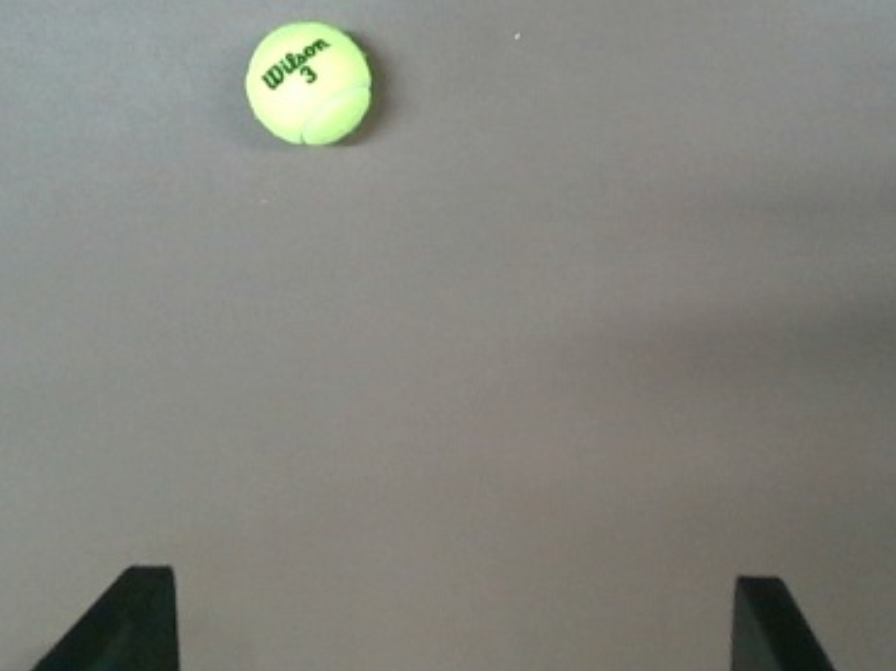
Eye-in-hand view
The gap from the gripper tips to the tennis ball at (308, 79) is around 16 inches.
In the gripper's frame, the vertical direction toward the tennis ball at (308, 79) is up.
